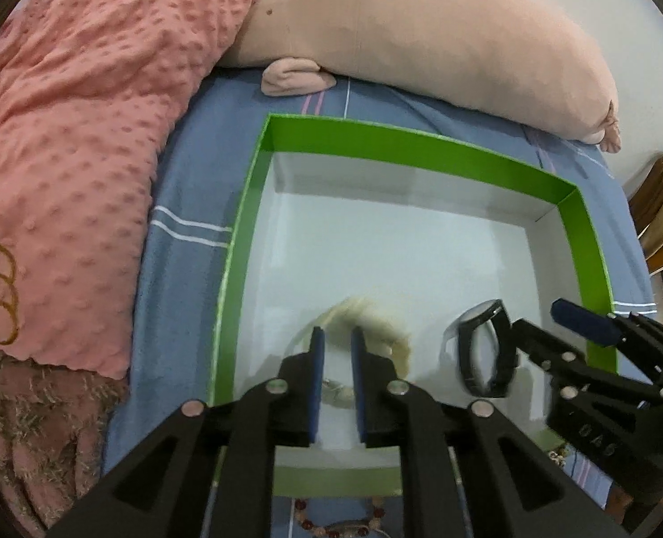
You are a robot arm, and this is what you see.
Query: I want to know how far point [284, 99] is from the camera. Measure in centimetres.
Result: 26.4 centimetres.
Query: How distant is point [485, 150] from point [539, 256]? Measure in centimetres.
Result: 13.5 centimetres.
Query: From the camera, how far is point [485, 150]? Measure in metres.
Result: 0.162 metres.
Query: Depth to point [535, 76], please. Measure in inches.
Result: 7.9 inches.
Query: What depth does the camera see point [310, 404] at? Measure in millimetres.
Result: 75 millimetres.
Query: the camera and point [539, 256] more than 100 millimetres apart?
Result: Yep.
